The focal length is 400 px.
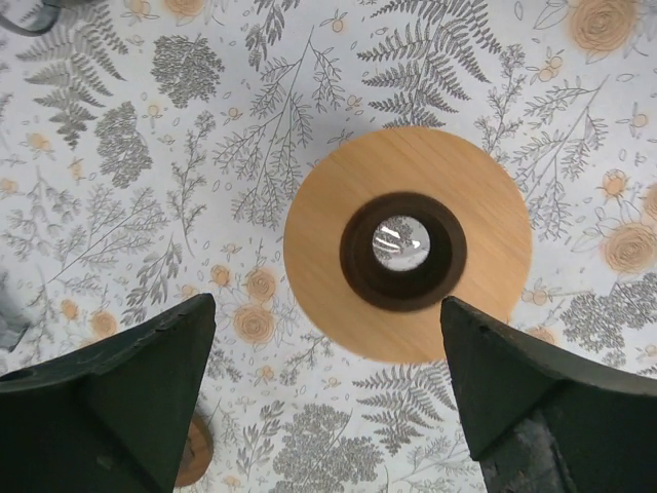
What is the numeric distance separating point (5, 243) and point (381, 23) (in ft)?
1.352

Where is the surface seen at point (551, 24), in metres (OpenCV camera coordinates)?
(0.160, -0.163, 0.285)

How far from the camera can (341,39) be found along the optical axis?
308 mm

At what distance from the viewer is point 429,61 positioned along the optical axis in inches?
11.92

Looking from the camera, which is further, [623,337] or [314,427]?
[314,427]

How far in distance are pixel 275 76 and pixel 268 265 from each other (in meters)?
0.160

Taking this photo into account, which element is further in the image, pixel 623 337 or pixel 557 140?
pixel 623 337

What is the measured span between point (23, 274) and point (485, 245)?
0.443m

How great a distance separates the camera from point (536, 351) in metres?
0.090

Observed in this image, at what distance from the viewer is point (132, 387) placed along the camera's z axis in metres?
0.087

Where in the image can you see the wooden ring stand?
[482, 236]

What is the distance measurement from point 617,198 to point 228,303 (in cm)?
34.0

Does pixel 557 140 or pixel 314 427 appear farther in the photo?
pixel 314 427

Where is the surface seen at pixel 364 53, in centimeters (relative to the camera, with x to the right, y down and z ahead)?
(2.7, -15.2, 30.8)

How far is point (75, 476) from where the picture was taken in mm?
71

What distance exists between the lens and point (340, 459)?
1.331 feet

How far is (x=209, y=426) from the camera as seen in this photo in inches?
16.49

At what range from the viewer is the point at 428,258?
8.34 inches
